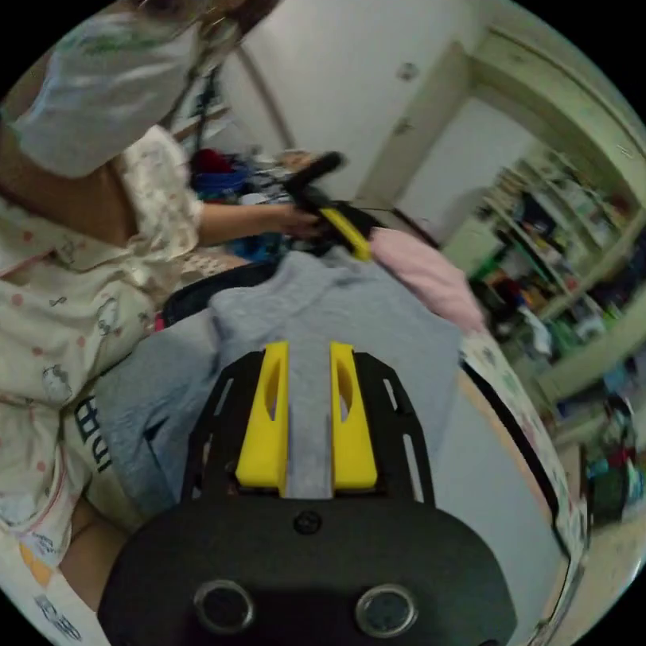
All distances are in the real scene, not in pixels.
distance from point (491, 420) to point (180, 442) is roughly 742 mm
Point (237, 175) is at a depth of 1128 mm.
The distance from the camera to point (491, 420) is 513 mm.
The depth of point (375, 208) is 3365 mm.
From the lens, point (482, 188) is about 2584 mm away.
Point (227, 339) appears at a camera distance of 329 mm.
